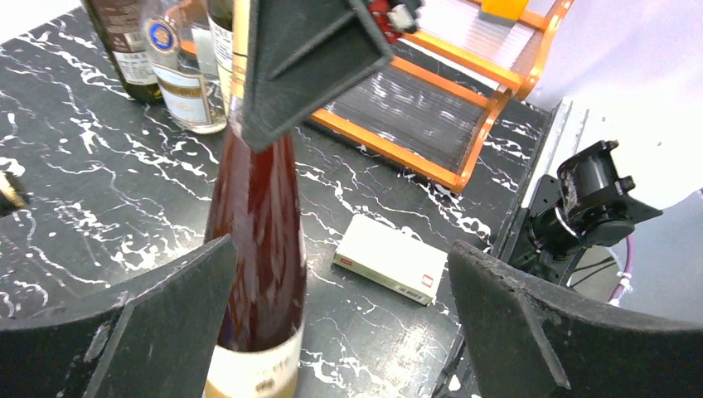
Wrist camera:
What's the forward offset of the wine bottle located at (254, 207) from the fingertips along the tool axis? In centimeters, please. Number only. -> 3.8
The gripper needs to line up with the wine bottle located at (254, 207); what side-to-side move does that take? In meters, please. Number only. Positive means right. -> -0.045
